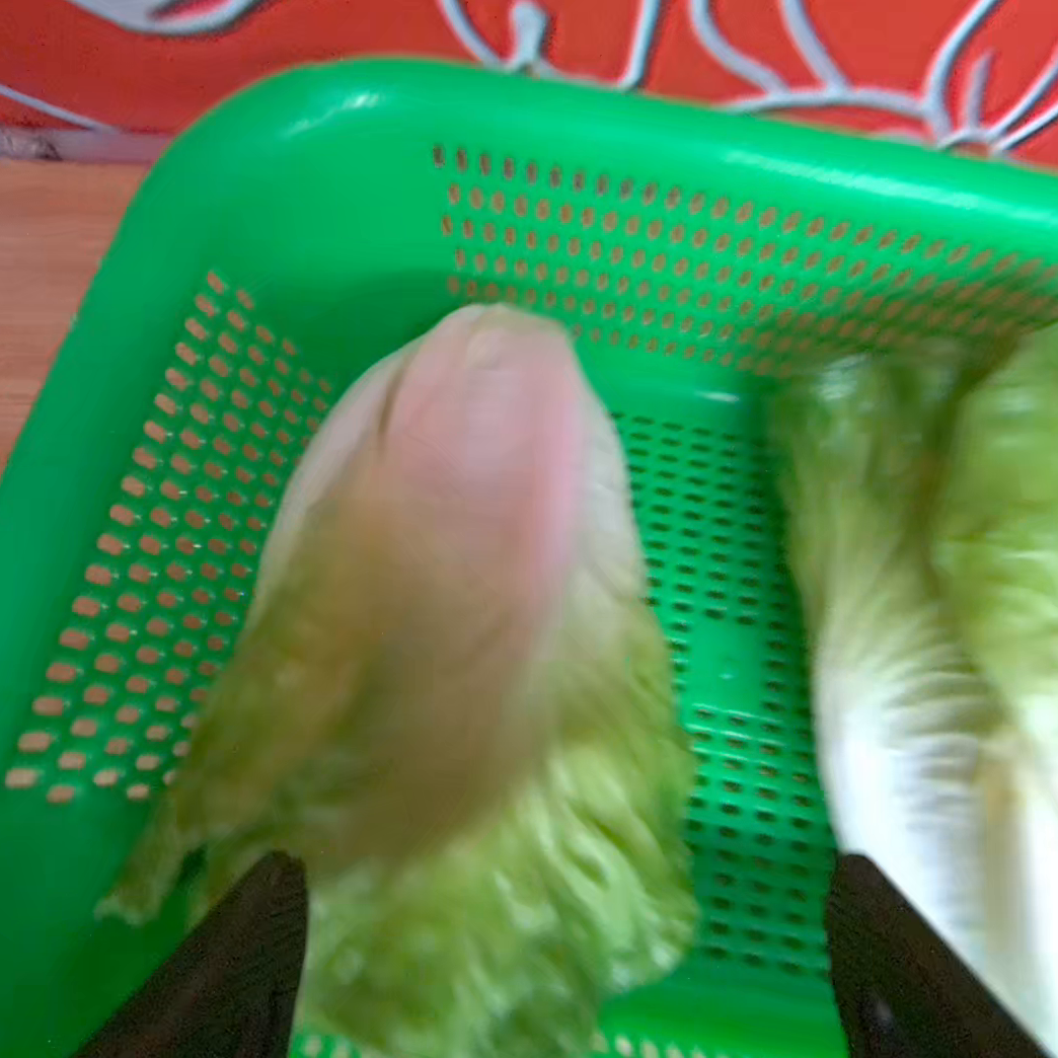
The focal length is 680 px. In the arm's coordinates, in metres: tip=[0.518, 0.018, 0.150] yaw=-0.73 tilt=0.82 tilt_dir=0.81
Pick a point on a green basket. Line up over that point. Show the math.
Green basket: at (372, 196)
Where the gripper would land: (568, 847)
Gap right in the picture ≈ -0.060 m
Gap up in the picture ≈ 0.170 m
Picture right, in the arm's axes = (cos(yaw), sin(yaw)) = (cos(-0.73), sin(-0.73)) = (0.745, -0.667)
Picture up, in the arm's axes = (-sin(yaw), cos(yaw)) = (0.667, 0.745)
Move = gap right * picture right + gap up * picture up = -0.060 * (0.745, -0.667) + 0.170 * (0.667, 0.745) = (0.069, 0.167) m
Goal = tip + move = (0.518, 0.018) + (0.069, 0.167) = (0.587, 0.185) m
Length of the move = sqrt(0.069^2 + 0.167^2) = 0.181 m
Lined up to begin with (within 0.02 m)? 0.181 >= 0.02, so no
